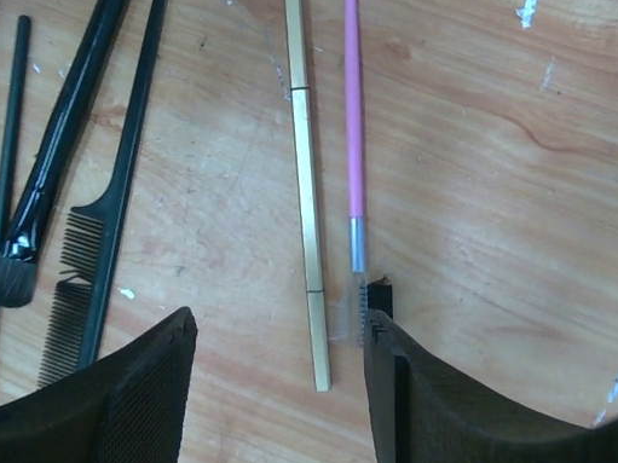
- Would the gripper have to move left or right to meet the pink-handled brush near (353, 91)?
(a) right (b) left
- a
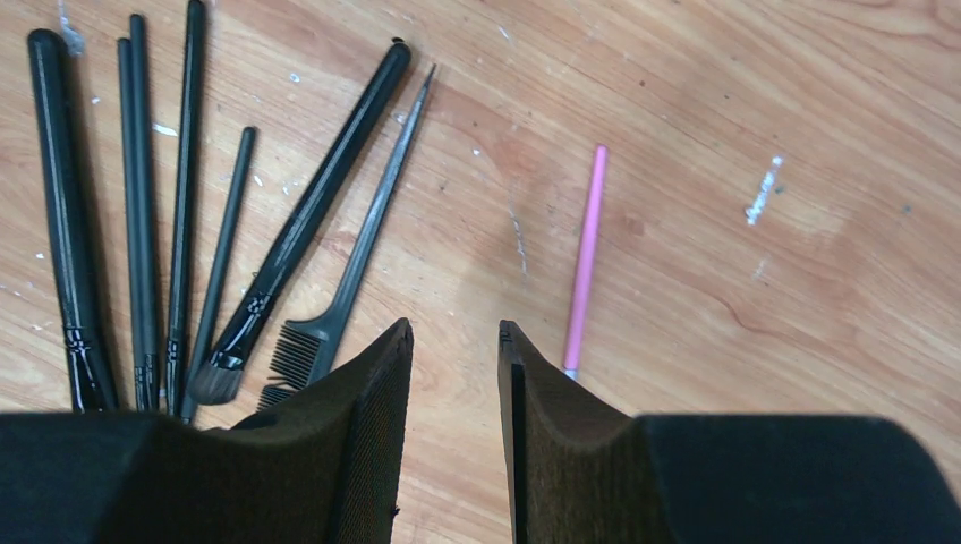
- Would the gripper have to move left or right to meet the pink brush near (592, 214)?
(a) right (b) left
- a
